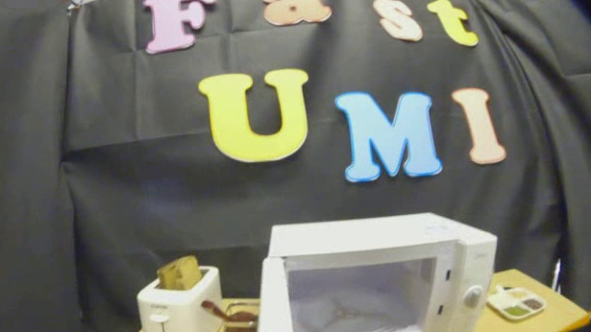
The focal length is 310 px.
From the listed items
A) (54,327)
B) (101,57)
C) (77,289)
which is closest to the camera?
(54,327)

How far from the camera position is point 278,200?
92.8 cm

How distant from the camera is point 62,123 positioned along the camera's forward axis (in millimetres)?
797

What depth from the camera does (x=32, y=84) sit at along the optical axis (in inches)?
26.50

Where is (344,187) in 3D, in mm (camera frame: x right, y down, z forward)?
(157, 73, 966)

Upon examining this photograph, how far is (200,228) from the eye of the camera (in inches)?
34.24

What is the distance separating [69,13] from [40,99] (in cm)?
55.2

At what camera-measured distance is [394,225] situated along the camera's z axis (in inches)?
27.89

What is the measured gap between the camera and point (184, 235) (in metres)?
0.86

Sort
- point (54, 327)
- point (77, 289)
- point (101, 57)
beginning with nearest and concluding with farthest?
point (54, 327), point (77, 289), point (101, 57)

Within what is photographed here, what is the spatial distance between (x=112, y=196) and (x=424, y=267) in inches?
35.11

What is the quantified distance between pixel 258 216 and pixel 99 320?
707 millimetres

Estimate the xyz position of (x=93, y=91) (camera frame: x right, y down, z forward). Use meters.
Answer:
(-0.666, -0.323, 0.871)

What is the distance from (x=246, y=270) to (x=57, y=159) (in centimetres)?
72.9

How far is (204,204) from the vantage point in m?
0.88

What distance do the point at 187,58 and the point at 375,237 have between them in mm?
880

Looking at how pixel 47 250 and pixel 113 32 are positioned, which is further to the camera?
pixel 113 32

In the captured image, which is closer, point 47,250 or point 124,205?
point 47,250

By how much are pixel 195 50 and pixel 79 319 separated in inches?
45.01

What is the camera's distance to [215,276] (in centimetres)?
66.0

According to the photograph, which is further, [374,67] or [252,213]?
[374,67]

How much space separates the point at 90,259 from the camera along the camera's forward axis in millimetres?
790

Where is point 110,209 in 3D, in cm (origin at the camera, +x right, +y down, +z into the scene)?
(-57.8, 15.0, 82.8)
